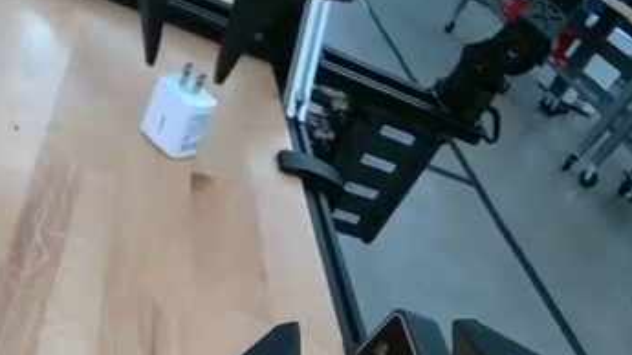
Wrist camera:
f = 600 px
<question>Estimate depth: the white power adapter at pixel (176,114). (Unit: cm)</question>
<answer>40.7 cm</answer>
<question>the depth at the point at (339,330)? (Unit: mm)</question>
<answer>355 mm</answer>
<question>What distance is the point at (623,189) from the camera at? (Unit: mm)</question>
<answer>4229 mm</answer>
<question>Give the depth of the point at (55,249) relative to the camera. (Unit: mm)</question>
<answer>304 mm</answer>
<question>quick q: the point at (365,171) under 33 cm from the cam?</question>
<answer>No</answer>
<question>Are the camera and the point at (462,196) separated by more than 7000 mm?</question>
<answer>No</answer>
